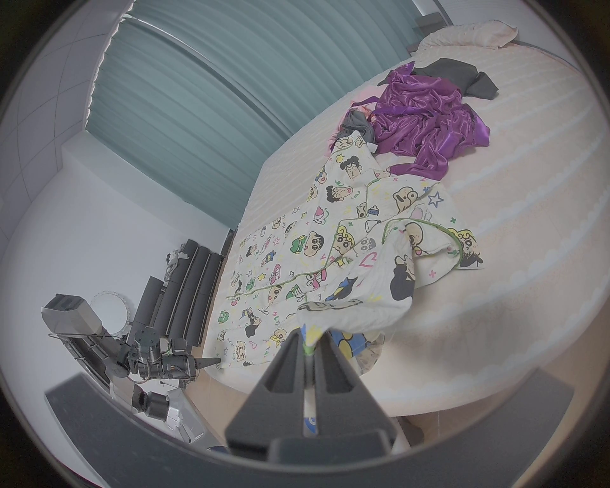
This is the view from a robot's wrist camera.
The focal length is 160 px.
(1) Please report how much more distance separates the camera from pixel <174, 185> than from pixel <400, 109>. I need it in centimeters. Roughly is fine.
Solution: 147 cm
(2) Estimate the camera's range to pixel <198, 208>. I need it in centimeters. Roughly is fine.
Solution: 208 cm
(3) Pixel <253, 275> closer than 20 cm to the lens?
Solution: no
